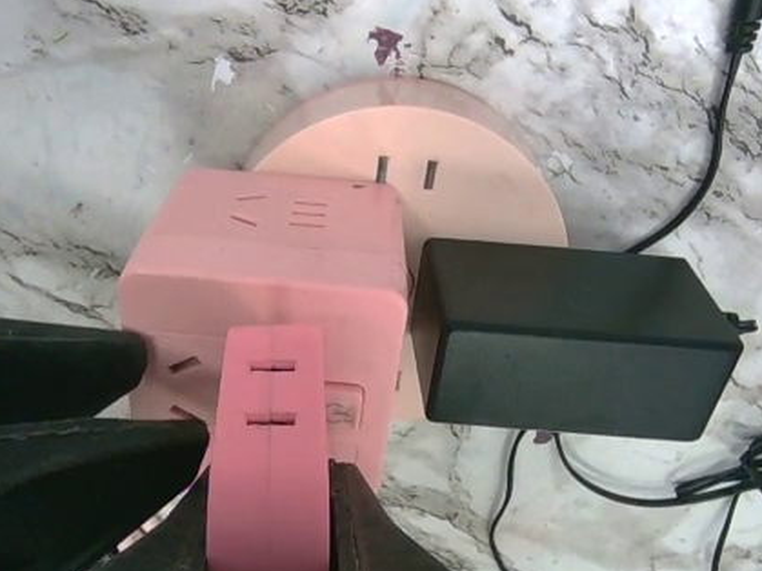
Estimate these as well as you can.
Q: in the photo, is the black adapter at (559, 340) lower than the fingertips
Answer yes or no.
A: No.
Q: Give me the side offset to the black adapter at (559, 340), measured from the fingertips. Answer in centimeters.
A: Taken left-right from the claw, the black adapter at (559, 340) is located 6.1 cm right.
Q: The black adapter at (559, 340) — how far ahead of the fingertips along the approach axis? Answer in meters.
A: Measured along the approach axis, the fingertips are short of the black adapter at (559, 340) by 0.032 m.
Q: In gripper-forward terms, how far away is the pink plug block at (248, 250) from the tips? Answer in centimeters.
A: Looking down the gripper's axis, the fingertips are behind the pink plug block at (248, 250) by 3.7 cm.
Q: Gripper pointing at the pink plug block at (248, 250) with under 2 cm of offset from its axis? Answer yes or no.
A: No
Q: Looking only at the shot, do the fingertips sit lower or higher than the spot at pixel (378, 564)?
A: The fingertips are higher in the shot.
